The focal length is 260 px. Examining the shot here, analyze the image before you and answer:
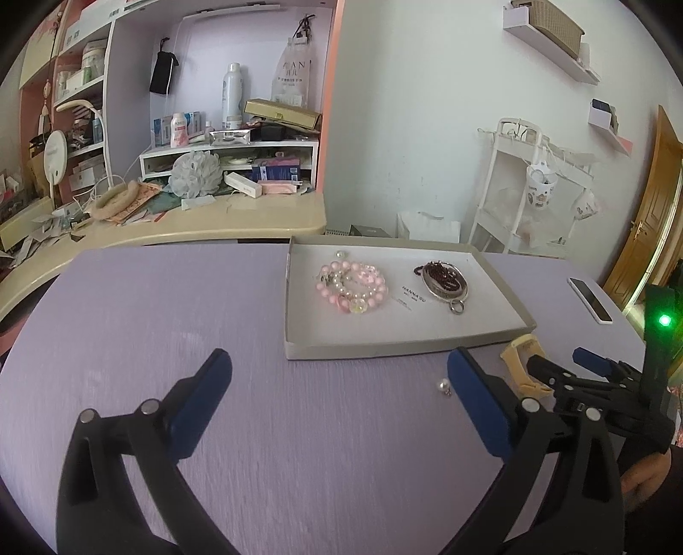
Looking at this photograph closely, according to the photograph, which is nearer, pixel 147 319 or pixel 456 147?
pixel 147 319

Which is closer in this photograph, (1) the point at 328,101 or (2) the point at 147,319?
(2) the point at 147,319

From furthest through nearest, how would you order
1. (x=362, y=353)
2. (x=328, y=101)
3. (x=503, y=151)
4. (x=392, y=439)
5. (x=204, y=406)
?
(x=503, y=151)
(x=328, y=101)
(x=362, y=353)
(x=392, y=439)
(x=204, y=406)

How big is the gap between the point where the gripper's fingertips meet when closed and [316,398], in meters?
0.095

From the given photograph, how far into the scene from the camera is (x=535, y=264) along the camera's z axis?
45.3cm

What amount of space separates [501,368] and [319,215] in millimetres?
405

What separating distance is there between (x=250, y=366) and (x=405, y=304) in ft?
0.613

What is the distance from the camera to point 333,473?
0.492ft

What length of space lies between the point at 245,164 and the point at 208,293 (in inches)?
16.54

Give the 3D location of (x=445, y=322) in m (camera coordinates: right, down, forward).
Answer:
(0.123, 0.050, 0.287)

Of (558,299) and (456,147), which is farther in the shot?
(456,147)

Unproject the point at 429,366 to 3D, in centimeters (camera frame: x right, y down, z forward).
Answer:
(8.7, 8.6, 23.6)

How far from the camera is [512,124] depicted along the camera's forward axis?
616mm

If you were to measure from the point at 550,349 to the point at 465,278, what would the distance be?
0.169 metres

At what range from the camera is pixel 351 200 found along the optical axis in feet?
2.893

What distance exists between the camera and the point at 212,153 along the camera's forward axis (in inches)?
22.15

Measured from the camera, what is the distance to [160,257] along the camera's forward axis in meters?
0.325

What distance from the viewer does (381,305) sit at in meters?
0.301

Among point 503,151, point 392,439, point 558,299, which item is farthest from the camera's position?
point 503,151

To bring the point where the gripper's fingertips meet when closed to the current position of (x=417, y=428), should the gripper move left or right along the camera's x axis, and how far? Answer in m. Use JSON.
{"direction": "right", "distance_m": 0.063}

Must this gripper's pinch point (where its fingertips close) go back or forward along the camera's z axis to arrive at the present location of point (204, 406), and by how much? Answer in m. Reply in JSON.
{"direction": "back", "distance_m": 0.057}

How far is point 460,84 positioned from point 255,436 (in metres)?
1.010

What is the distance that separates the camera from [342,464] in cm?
15.6

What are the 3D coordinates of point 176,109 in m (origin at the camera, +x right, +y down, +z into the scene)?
(-0.520, -0.539, 0.579)

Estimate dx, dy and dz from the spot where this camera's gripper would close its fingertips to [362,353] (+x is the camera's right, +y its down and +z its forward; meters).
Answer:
(0.020, 0.032, 0.098)

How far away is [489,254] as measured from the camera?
44.8 centimetres

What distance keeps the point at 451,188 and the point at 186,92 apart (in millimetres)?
978
